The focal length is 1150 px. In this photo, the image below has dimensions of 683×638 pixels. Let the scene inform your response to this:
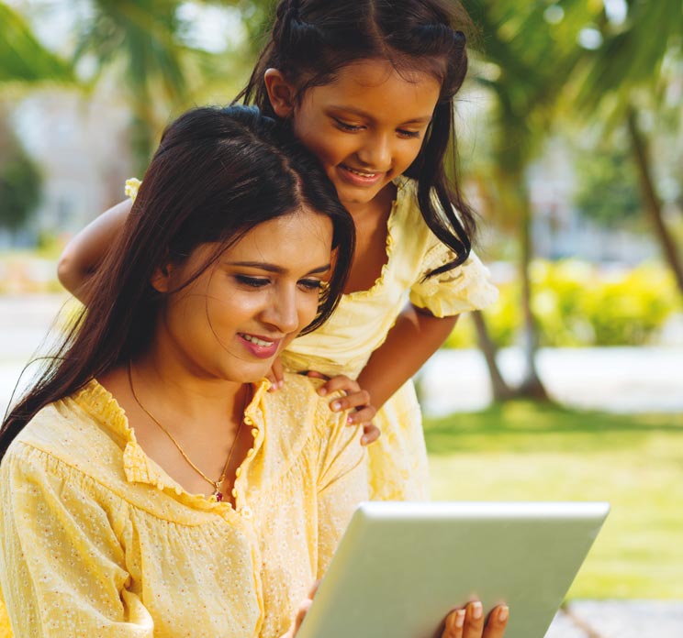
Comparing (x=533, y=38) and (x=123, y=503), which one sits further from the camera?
(x=533, y=38)

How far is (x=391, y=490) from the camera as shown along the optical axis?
8.47ft

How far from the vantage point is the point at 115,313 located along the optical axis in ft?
6.25

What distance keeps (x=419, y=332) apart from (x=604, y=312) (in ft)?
43.5

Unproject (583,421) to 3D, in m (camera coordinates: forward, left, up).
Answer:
(10.32, -2.17, -0.92)

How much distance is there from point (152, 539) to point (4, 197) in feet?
105

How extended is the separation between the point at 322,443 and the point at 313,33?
0.80 m

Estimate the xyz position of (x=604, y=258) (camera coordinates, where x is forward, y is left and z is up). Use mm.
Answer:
(38062, -8693, 1987)

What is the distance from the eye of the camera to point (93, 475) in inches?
71.0

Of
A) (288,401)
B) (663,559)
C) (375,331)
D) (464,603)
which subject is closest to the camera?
(464,603)

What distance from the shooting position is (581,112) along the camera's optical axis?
7594mm

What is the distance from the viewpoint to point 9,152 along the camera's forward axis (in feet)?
104

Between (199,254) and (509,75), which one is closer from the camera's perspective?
(199,254)

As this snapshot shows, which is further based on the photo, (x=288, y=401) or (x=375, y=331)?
(x=375, y=331)

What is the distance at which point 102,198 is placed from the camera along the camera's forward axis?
31156 millimetres

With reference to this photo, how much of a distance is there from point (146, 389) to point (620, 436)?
8.01 metres

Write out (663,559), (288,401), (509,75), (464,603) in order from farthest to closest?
1. (509,75)
2. (663,559)
3. (288,401)
4. (464,603)

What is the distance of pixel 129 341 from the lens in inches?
77.5

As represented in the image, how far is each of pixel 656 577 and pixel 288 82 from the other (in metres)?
3.97

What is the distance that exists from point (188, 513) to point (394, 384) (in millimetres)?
808

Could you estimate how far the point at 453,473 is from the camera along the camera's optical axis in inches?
317

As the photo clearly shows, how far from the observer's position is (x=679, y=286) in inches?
342

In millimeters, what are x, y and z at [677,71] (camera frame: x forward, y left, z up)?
(9492, -2773, 2039)
